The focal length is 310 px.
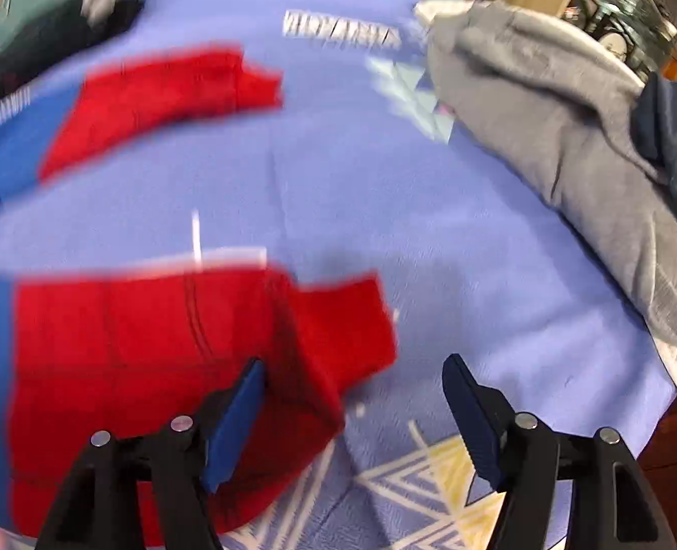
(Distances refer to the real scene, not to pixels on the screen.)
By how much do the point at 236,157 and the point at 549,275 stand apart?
25.0 centimetres

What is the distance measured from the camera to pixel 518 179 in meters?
0.262

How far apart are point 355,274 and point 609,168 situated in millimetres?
256

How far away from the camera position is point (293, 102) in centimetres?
25.6

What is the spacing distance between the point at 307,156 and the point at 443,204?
10.7 centimetres

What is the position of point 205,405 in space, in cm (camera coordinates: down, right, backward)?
(3.9, -4.1, -8.2)

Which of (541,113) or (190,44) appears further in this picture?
(190,44)

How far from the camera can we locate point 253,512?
91mm

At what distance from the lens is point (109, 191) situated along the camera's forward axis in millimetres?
175

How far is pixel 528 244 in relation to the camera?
212 mm

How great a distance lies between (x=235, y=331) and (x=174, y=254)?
66 millimetres

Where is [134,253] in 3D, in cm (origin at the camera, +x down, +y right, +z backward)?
(-1.4, -12.2, -15.6)

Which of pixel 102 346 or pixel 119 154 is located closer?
pixel 102 346

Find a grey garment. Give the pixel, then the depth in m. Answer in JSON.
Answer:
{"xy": [588, 174], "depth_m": 0.207}

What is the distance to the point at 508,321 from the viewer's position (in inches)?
6.62

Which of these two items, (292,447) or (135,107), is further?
(135,107)

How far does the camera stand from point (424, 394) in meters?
0.136

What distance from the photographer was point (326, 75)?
29.5 cm
